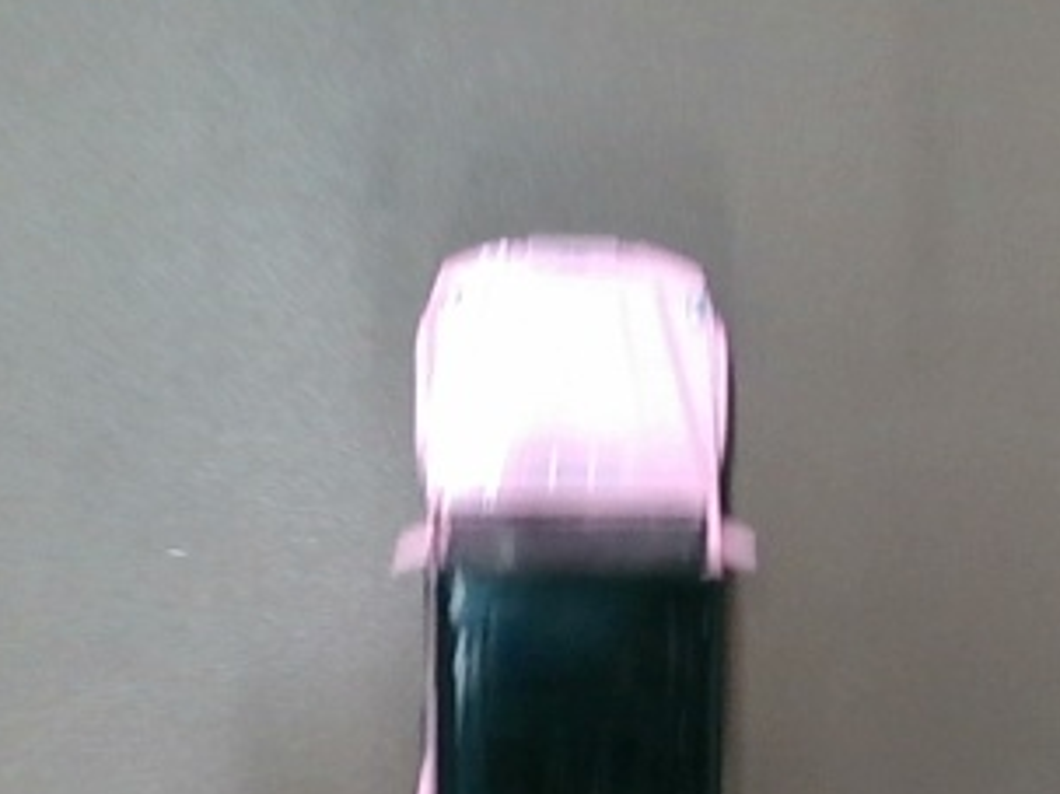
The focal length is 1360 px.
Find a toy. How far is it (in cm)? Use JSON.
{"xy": [568, 673], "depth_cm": 19.1}
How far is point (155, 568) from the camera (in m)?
0.24
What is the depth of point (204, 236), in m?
0.24
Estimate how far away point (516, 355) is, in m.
0.21
